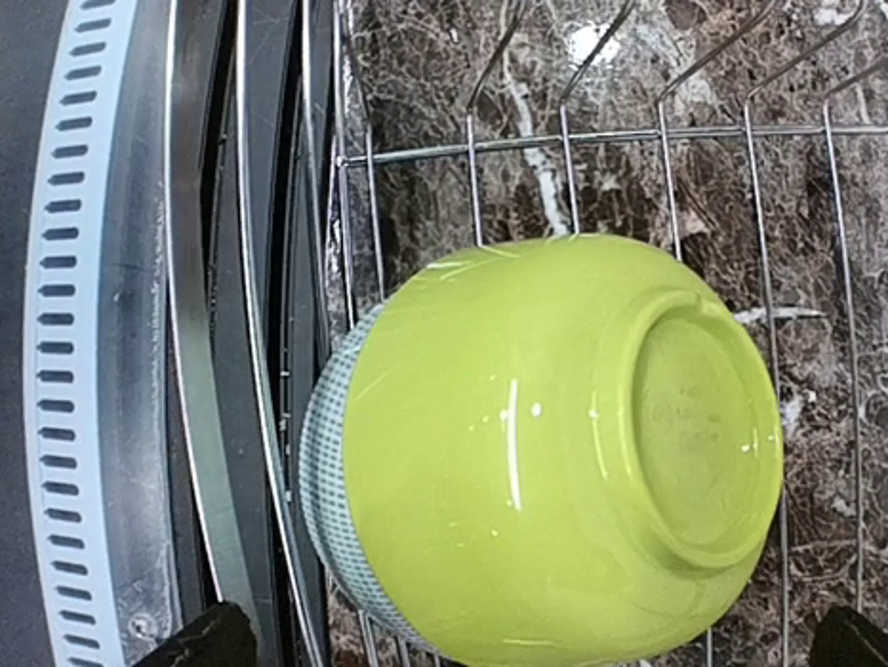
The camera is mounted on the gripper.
- Toward the dish rack at x=848, y=82: must the lime-green bowl at x=561, y=448 shift left or right in the frame?
= right
- With respect to the dish rack at x=848, y=82, where is the lime-green bowl at x=561, y=448 in depth from the camera: closer or farther?
= closer
- Assuming the dish rack at x=848, y=82 stays put, should the lime-green bowl at x=561, y=448 be carried down or up in the picture to reach it?
= up
